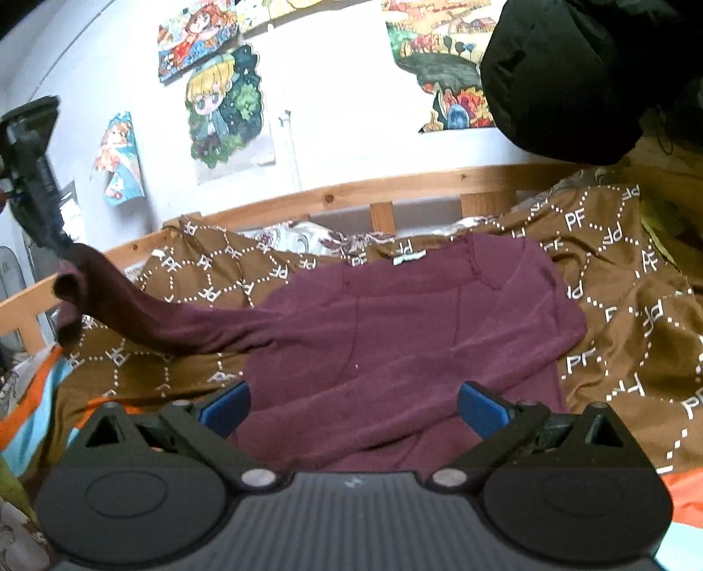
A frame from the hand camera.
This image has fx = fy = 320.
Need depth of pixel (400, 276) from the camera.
It's about 48.3cm away.
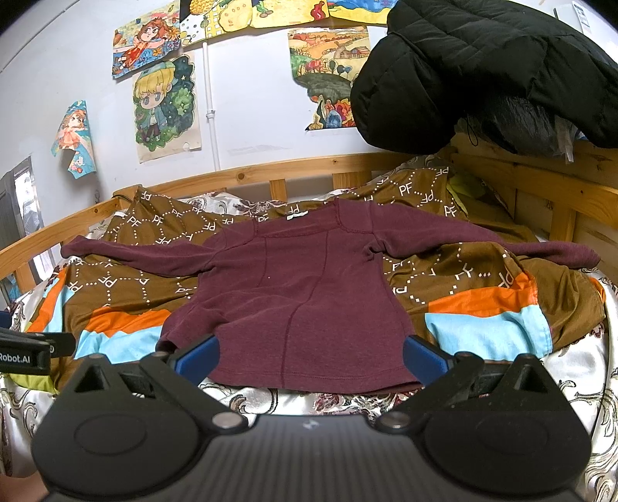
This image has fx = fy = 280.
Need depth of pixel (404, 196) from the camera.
It's about 62.5cm away.
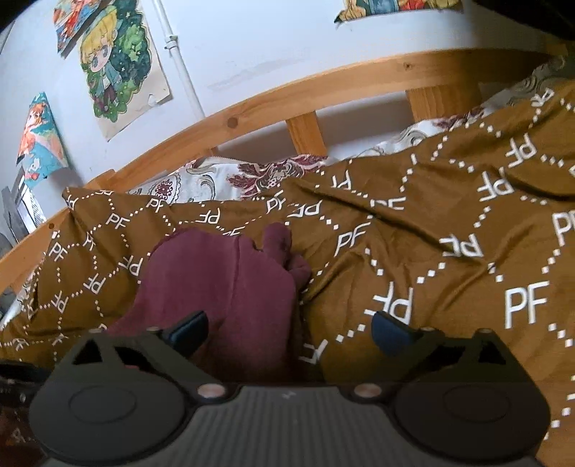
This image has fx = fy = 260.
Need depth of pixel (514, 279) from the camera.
It's about 12.9cm away.
